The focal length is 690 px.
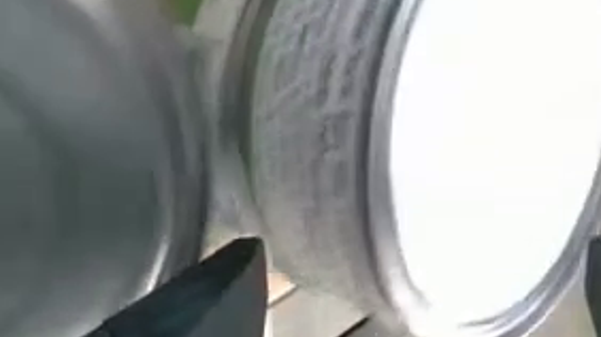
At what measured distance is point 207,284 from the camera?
0.290ft

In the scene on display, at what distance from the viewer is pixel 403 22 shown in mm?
101

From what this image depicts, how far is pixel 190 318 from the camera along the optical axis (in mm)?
78

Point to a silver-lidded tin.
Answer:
(497, 105)

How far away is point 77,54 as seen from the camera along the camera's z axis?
0.382 feet

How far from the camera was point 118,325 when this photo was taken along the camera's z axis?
77mm

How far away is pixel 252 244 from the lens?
10.4 cm

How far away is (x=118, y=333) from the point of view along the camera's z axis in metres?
0.07

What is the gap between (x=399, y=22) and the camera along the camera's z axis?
3.97 inches
